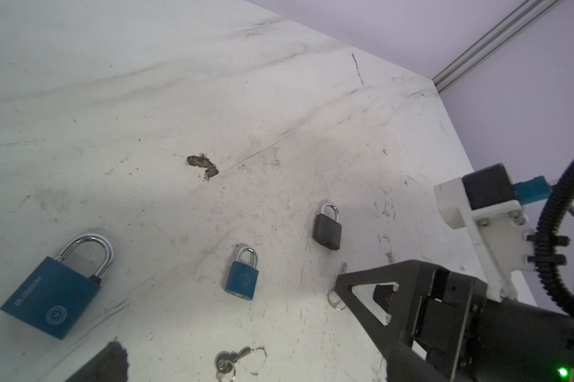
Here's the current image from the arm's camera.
If horizontal pixel positions are counted from the image's right edge, is the silver shackle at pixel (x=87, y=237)'s value larger or smaller than the gripper's? larger
Sorting items by how far they are from the camera, farthest first, does the large blue padlock at pixel (x=50, y=300) come after the black padlock at pixel (x=327, y=227)? yes
In a left-right flipped copy of this picture, which side would the black padlock at pixel (x=327, y=227) be on relative to the silver shackle, left or right? left
If you extend the line from the black padlock at pixel (x=327, y=227) through the large blue padlock at pixel (x=50, y=300) beyond the large blue padlock at pixel (x=50, y=300), does it keep heading right or left horizontally? left
Where should a robot be, left or right of the large blue padlock at pixel (x=50, y=300), to pull it away from the side edge of the picture it's nearest? right
